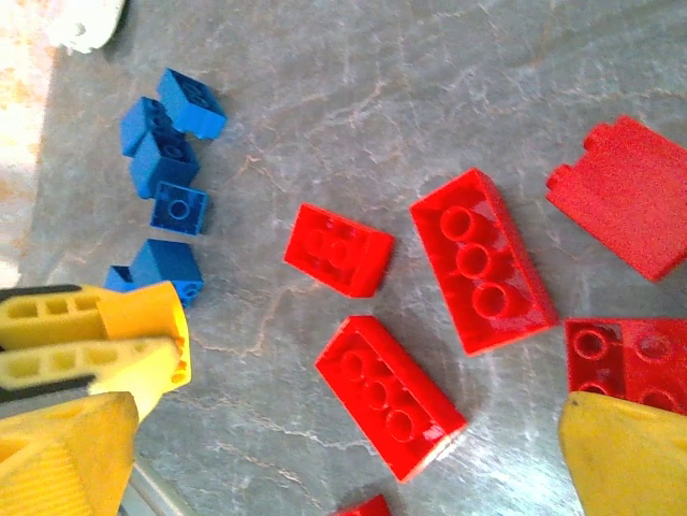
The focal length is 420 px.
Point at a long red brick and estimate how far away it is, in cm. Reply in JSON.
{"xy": [392, 396], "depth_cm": 17.4}
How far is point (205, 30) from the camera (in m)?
0.328
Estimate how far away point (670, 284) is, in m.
0.136
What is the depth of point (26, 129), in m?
0.597
